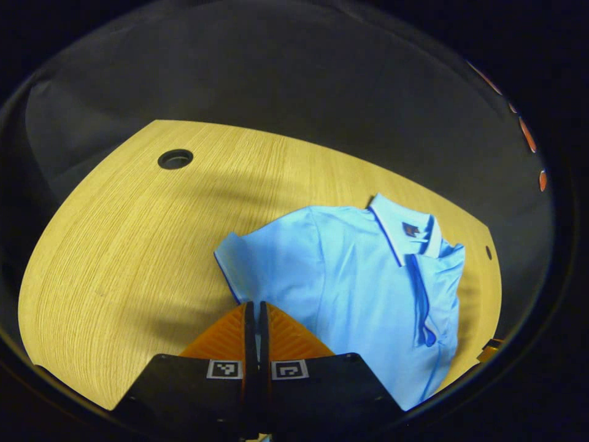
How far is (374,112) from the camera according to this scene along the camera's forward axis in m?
0.27

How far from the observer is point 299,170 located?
1.001 ft

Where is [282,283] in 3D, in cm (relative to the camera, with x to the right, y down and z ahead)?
(-1.0, 6.7, 17.9)

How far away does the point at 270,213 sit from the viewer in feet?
0.78

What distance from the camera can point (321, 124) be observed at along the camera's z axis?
31.9 centimetres

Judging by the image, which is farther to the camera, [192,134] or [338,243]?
[192,134]

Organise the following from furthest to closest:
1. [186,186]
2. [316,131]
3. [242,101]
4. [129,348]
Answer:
1. [316,131]
2. [242,101]
3. [186,186]
4. [129,348]

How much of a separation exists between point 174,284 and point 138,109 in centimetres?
40.1

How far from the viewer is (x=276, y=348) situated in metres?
0.08

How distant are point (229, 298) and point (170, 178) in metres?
0.20

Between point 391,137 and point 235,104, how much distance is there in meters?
0.30

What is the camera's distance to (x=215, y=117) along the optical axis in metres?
0.31

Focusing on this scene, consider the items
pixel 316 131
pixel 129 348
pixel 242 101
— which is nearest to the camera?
pixel 129 348

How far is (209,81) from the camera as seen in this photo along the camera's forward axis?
0.764 ft

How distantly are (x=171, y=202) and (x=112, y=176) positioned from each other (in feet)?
0.42

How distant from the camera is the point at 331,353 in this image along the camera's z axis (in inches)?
3.12

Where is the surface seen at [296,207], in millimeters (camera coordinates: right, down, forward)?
(3, -20, 256)

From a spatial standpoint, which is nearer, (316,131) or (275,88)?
(275,88)

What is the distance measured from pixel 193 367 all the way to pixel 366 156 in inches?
17.16

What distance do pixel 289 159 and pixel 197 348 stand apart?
315 mm

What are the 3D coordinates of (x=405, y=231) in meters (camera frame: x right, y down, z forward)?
(0.180, 0.017, 0.279)

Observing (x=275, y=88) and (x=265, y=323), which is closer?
(x=265, y=323)

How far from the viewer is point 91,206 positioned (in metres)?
0.15
